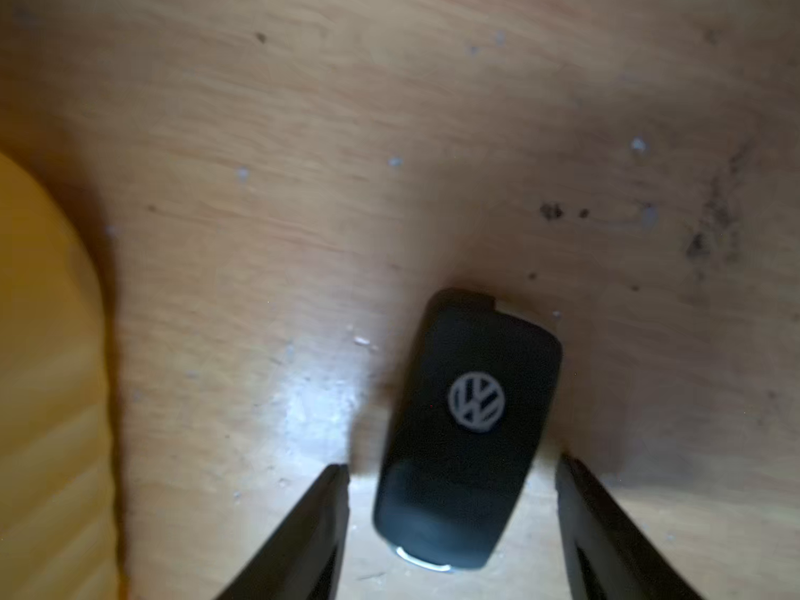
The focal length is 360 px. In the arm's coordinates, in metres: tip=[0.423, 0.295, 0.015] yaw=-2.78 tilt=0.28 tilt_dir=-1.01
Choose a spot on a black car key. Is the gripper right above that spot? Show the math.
Black car key: at (472, 421)
Spot straight below the gripper: (445, 481)
Offset right in the picture ≈ 0.006 m
Offset up in the picture ≈ 0.024 m
Picture right, in the arm's axes = (cos(yaw), sin(yaw)) = (cos(-2.78), sin(-2.78)) = (-0.935, -0.354)
Picture up, in the arm's axes = (-sin(yaw), cos(yaw)) = (0.354, -0.935)
Move = offset right × picture right + offset up × picture up = 0.006 × (-0.935, -0.354) + 0.024 × (0.354, -0.935) = (0.003, -0.025) m
Target = tip + move = (0.423, 0.295) + (0.003, -0.025) = (0.426, 0.270) m
Distance to move = √(0.003² + (-0.025)²) = 0.025 m
Lined up (within 0.02 m)? 0.025 ≥ 0.02, so no
